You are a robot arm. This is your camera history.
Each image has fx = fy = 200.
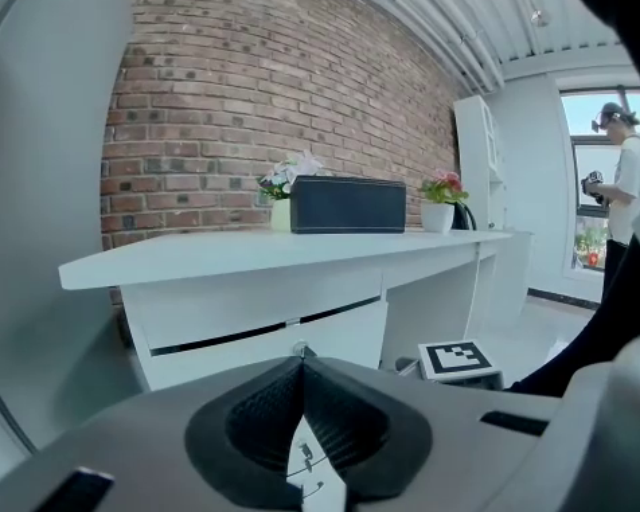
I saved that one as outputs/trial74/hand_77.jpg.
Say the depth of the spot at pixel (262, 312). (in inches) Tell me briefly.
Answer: The depth of the spot at pixel (262, 312) is 8.3in.
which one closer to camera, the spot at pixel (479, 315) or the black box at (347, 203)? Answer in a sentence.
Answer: Of the spot at pixel (479, 315) and the black box at (347, 203), the one in front from the camera's view is the black box at (347, 203).
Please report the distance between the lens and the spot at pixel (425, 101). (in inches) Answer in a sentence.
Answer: The camera sees the spot at pixel (425, 101) at a depth of 55.2in.
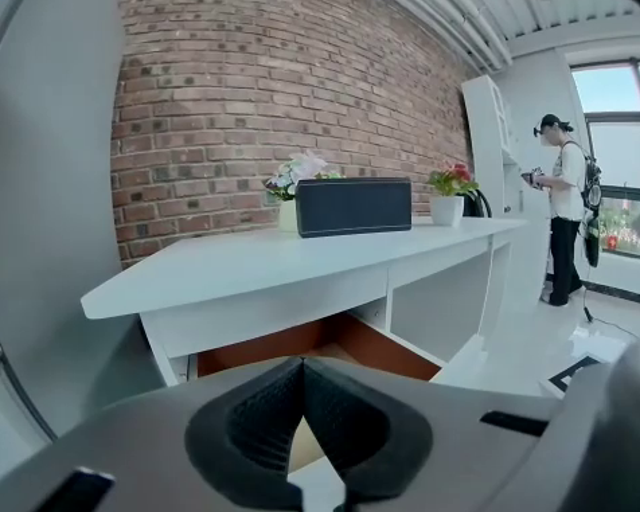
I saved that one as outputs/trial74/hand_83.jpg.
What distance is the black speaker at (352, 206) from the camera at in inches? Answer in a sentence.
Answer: The black speaker at (352, 206) has a depth from the camera of 14.2in.
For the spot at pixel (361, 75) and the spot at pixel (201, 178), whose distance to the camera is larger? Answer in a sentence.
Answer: Of the spot at pixel (361, 75) and the spot at pixel (201, 178), the one farther from the camera is the spot at pixel (361, 75).
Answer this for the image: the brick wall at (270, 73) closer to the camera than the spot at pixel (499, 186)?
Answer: yes
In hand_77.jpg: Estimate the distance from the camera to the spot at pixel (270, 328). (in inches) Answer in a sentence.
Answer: The z-distance from the camera to the spot at pixel (270, 328) is 8.9in.
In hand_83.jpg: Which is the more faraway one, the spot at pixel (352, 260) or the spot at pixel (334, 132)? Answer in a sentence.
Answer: Of the spot at pixel (352, 260) and the spot at pixel (334, 132), the camera is farther from the spot at pixel (334, 132).
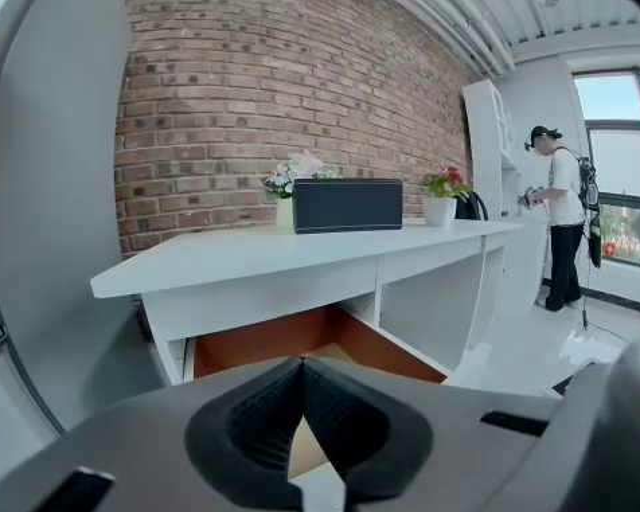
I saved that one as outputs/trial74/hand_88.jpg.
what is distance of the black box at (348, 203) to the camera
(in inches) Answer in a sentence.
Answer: In camera coordinates, the black box at (348, 203) has a depth of 15.0in.
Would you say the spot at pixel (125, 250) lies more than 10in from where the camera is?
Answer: yes
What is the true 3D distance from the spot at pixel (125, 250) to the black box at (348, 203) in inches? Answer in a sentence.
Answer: The distance from the spot at pixel (125, 250) to the black box at (348, 203) is 31.3in.
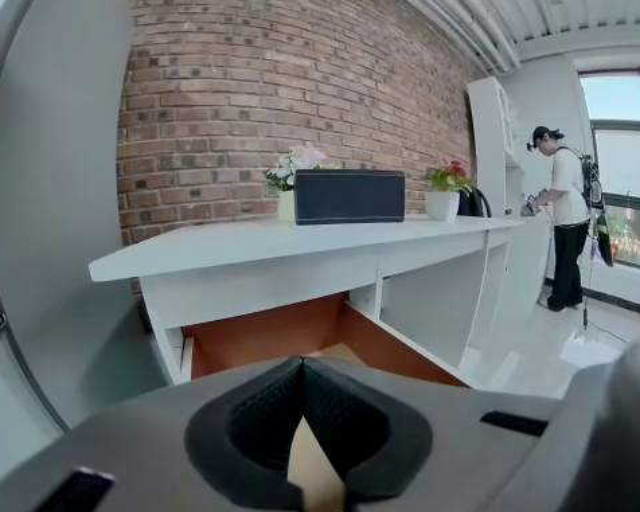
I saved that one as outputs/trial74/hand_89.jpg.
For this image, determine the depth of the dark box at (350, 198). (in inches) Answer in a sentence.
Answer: The estimated depth of the dark box at (350, 198) from the camera is 14.9in.
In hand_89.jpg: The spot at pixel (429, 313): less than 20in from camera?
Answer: no
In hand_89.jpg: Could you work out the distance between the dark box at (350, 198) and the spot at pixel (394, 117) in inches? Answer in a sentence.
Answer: The direct distance between the dark box at (350, 198) and the spot at pixel (394, 117) works out to 42.4in.
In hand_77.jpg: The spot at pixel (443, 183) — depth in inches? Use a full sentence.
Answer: The distance from the camera to the spot at pixel (443, 183) comes out to 17.9in.
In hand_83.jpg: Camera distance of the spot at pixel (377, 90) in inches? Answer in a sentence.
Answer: The estimated depth of the spot at pixel (377, 90) from the camera is 39.1in.
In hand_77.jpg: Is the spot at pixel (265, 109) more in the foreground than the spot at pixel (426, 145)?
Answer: yes
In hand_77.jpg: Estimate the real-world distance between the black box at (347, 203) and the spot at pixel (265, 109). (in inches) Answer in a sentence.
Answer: The segment joining the black box at (347, 203) and the spot at pixel (265, 109) has a length of 27.0in.
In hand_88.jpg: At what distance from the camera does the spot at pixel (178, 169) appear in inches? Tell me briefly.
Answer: The depth of the spot at pixel (178, 169) is 24.7in.
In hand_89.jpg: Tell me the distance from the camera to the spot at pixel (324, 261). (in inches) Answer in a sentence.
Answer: The camera sees the spot at pixel (324, 261) at a depth of 11.2in.
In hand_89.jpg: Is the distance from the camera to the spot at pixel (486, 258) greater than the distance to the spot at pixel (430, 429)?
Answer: yes
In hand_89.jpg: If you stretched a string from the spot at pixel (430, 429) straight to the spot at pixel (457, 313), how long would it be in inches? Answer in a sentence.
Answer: As the crow flies, the spot at pixel (430, 429) to the spot at pixel (457, 313) is 35.0in.
